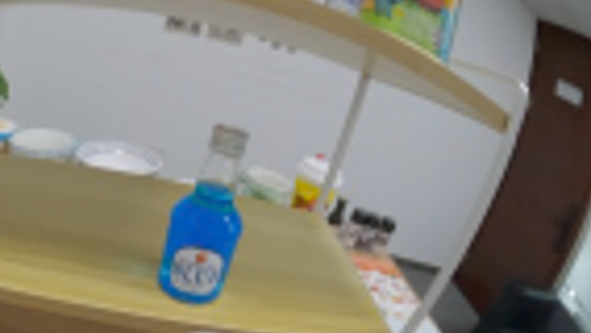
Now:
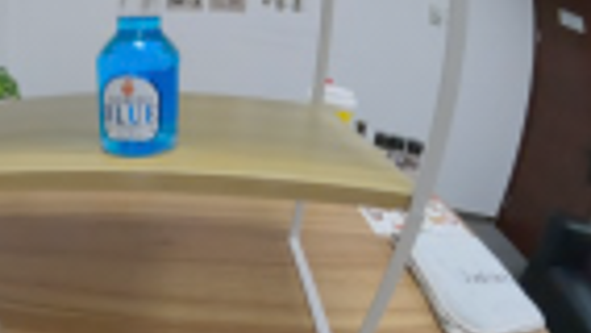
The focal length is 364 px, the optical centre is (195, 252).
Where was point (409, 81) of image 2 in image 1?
[388, 134]
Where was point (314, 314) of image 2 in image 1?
out of view
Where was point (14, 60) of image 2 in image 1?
[7, 55]
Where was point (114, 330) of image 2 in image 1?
out of view
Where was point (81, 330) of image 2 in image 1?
out of view
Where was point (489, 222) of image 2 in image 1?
[444, 275]
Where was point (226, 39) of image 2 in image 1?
[218, 70]
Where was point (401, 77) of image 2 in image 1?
[381, 129]
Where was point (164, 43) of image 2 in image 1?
[233, 216]
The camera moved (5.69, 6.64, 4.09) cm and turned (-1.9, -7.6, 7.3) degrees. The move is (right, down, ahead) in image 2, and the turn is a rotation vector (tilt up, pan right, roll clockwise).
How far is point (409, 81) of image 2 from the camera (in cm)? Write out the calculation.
Same point in image 1: (388, 134)
Lens distortion: too large to triangulate
Depth ≈ 169.9 cm
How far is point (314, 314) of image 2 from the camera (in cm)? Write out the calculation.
Same point in image 1: out of view, so can't triangulate
Depth ≈ 30.8 cm
